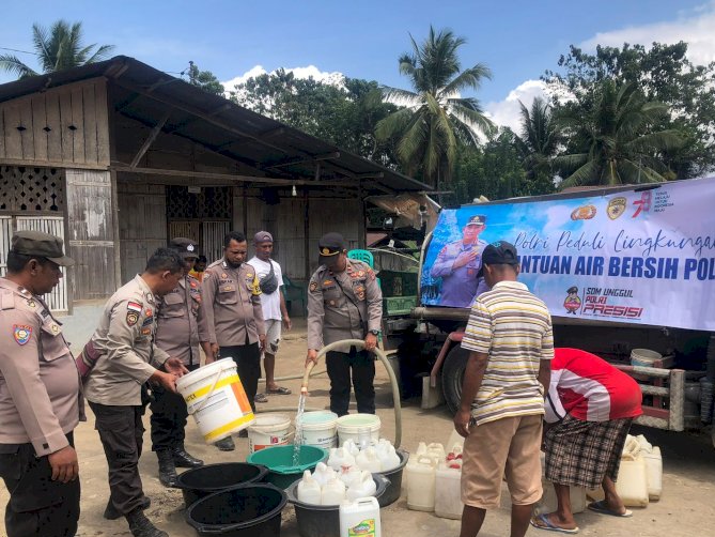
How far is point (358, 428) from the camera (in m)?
4.58
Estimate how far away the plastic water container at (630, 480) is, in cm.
427.3
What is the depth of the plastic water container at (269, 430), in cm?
458.2
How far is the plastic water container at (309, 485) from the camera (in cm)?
374.2
